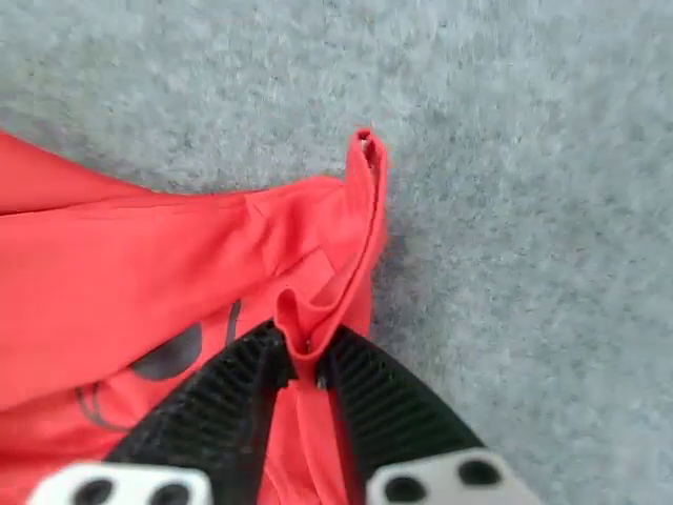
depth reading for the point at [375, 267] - 0.24 m.
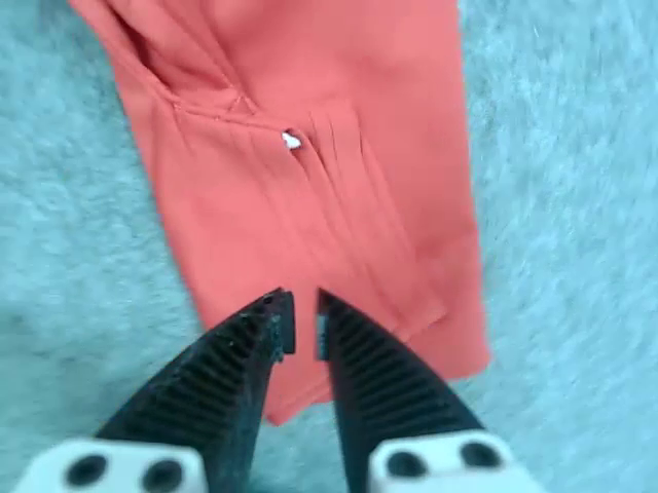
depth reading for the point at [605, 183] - 0.25 m.
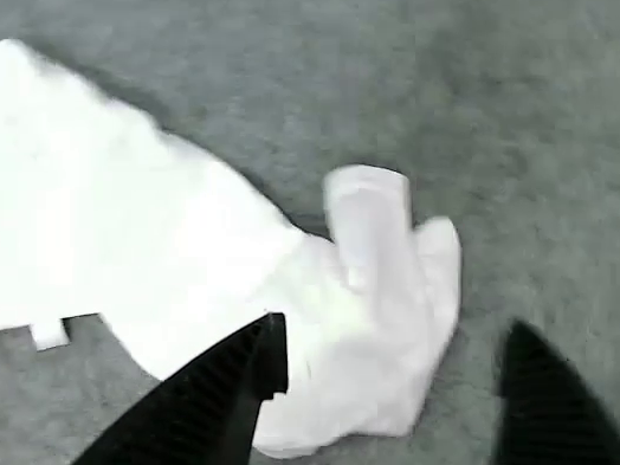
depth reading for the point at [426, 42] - 0.29 m.
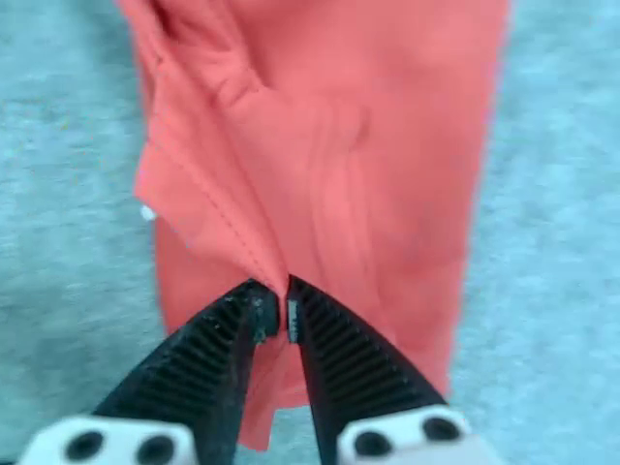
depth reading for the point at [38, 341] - 0.17 m.
